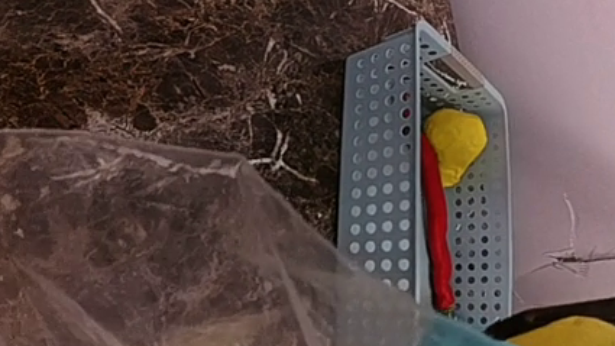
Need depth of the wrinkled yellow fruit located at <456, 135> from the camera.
Somewhere near 51.4 cm.
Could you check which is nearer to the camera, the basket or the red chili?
The basket.
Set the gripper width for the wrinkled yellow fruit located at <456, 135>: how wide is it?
I'd estimate 5.7 cm.
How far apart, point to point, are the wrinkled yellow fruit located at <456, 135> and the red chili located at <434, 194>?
roughly 6.7 cm
